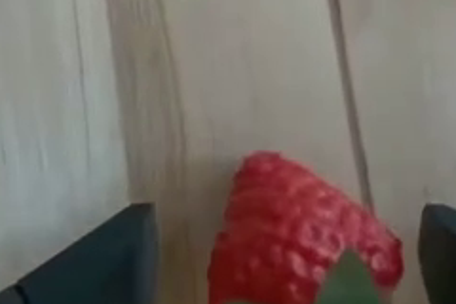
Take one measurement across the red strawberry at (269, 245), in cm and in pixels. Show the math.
Physical span ≈ 2.7 cm
Edge pixels: (207, 275), (357, 205)
Apparent span = √((357 - 207)² + (275 - 205)²) = 166 px
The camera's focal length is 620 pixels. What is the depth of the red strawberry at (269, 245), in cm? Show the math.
Distance = focal length · physical span / apparent span = 620 · 2.7 / 166 = 10.1 cm
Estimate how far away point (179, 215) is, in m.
0.12
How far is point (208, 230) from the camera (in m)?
0.12
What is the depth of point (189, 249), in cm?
11.6
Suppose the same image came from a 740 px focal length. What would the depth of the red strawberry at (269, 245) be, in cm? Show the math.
Distance = focal length · physical span / apparent span = 740 · 2.7 / 166 = 12.0 cm
